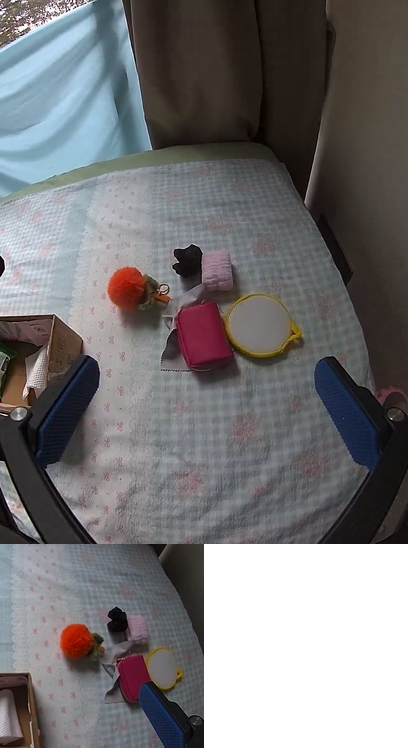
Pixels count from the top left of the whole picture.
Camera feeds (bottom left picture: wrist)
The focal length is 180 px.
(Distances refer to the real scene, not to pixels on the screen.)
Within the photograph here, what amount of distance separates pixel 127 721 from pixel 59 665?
0.675ft

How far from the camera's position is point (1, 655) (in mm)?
360

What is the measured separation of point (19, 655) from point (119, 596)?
0.317 meters

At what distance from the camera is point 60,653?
40.5 centimetres

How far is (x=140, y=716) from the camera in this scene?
16.00 inches

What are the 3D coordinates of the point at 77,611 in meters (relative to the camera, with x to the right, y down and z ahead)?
(-0.062, -0.089, 0.452)

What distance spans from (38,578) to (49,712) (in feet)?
1.138

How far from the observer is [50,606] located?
430 millimetres

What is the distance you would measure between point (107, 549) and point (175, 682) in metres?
0.477

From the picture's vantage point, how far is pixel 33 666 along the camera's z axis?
14.86 inches

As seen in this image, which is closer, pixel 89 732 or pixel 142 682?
pixel 89 732

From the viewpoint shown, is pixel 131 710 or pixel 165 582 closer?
pixel 131 710

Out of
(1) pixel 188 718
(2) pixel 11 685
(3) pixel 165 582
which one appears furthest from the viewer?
(3) pixel 165 582

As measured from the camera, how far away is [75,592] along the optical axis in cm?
46.6

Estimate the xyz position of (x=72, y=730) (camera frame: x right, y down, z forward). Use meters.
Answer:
(-0.055, 0.183, 0.356)

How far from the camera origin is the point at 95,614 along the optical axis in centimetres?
46.4

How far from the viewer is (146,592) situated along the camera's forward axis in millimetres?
546
